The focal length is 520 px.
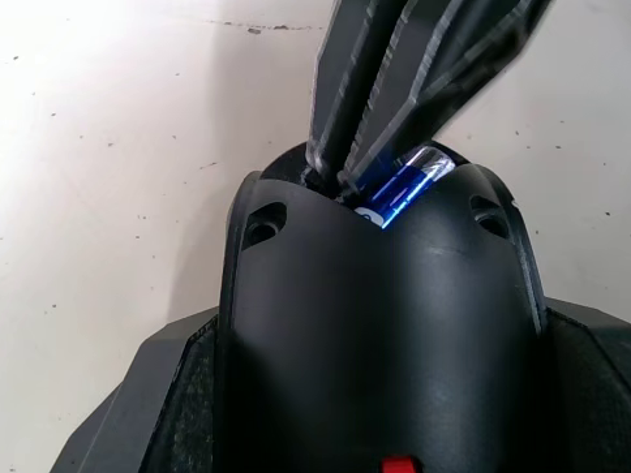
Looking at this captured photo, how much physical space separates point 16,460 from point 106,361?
0.024 meters

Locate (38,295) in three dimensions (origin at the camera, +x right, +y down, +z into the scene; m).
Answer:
(-0.063, 0.013, 0.118)

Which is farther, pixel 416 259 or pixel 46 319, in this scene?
pixel 46 319

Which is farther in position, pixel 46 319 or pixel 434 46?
pixel 46 319

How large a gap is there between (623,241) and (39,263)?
13.8cm

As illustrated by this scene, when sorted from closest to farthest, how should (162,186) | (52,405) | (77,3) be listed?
(52,405) → (162,186) → (77,3)

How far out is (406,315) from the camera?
80 millimetres

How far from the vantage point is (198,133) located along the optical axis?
0.143 meters

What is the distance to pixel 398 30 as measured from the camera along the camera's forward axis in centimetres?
8.6

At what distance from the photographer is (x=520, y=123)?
5.49 inches

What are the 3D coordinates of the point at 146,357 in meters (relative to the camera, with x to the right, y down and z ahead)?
(-0.024, 0.017, 0.074)

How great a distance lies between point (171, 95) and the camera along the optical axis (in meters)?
0.151

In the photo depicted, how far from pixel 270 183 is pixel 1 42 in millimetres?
129

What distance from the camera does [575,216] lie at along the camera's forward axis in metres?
0.123

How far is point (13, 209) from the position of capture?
132 millimetres

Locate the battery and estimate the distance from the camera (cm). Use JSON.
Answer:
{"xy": [403, 184], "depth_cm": 9.2}

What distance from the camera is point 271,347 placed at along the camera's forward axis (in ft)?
0.261

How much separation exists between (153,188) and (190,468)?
82 millimetres
